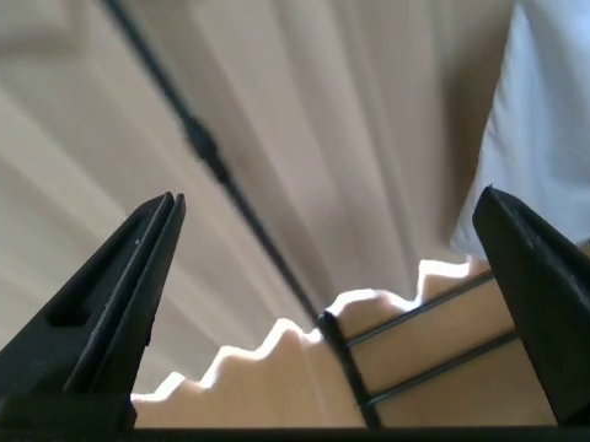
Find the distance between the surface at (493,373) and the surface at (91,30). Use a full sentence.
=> As the crow flies, the surface at (493,373) to the surface at (91,30) is 925 millimetres.
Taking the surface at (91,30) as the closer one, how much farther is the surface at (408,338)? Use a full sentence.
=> Depth-wise, the surface at (408,338) exceeds the surface at (91,30) by 533 millimetres.
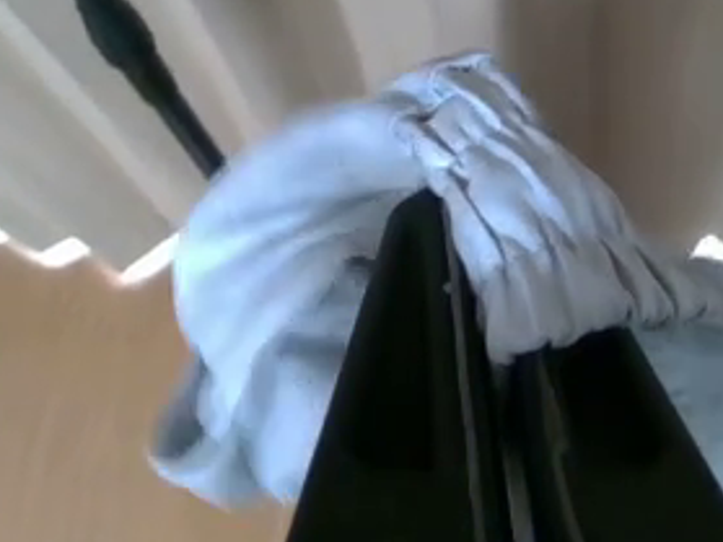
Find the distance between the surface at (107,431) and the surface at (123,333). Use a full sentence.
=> As the crow flies, the surface at (107,431) to the surface at (123,333) is 140 millimetres.
